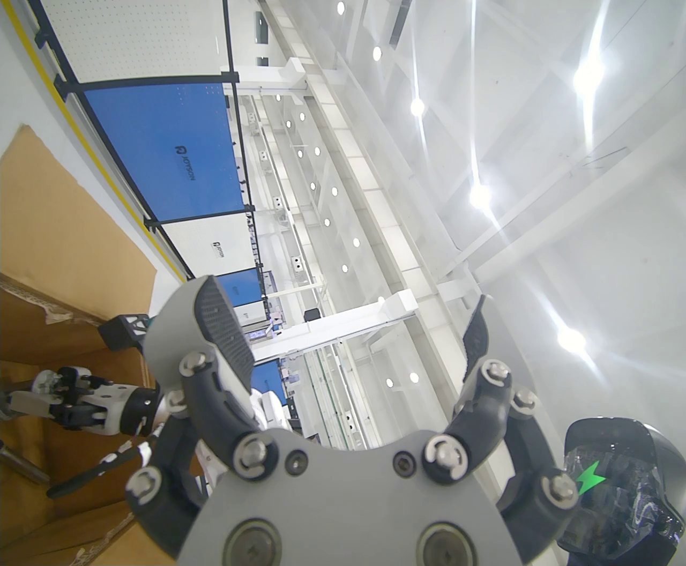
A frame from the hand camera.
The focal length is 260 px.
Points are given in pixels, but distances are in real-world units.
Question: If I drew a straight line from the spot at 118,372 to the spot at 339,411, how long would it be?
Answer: 747.2cm

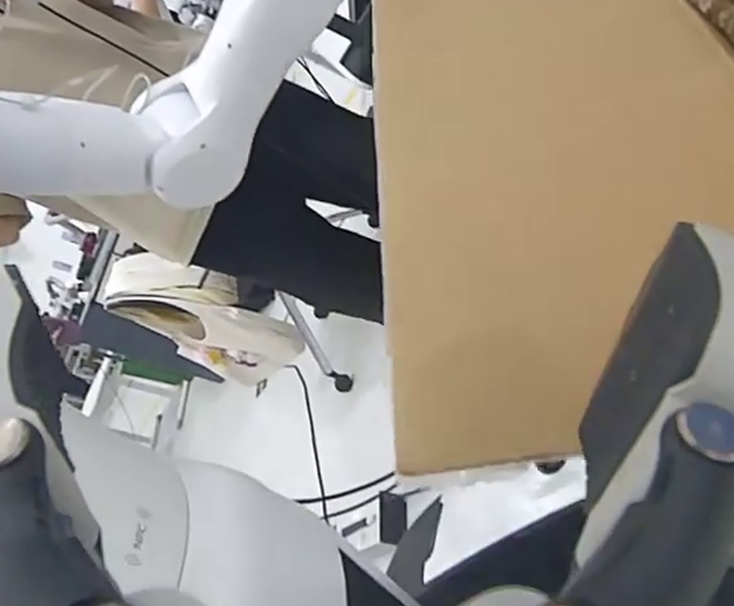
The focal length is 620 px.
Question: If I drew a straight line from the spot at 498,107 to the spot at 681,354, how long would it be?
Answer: 14.3cm

